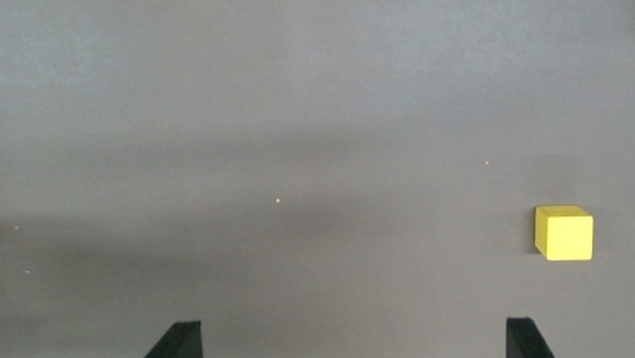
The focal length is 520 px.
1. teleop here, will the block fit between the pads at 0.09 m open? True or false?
true
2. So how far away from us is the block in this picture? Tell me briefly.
Depth: 0.559 m.
